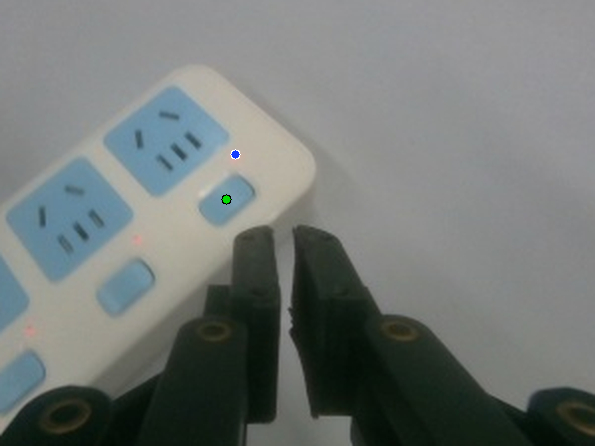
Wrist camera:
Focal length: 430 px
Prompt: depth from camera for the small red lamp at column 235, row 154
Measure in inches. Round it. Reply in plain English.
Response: 6 inches from the camera.

